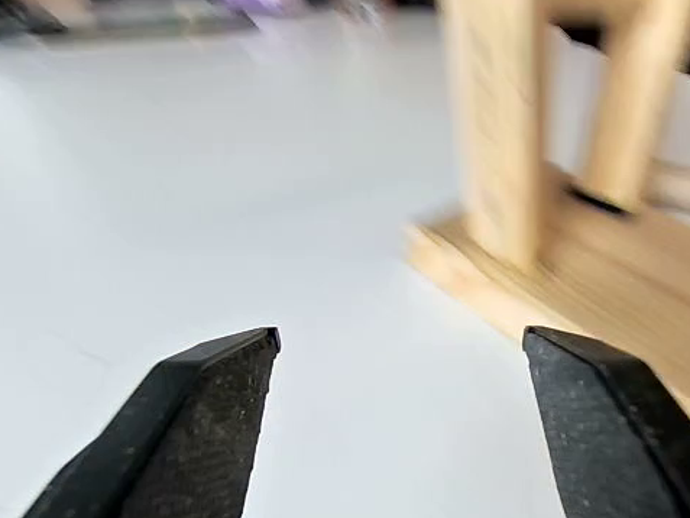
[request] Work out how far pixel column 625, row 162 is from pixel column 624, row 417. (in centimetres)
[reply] 25.2 centimetres
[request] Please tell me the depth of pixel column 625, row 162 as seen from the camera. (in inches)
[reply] 10.1 inches
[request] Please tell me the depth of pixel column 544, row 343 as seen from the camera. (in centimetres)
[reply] 8.6 centimetres
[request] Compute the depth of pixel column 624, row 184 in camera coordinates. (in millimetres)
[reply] 262 millimetres
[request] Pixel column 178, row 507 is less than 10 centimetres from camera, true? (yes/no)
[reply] Yes
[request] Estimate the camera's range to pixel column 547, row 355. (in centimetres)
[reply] 8.4 centimetres
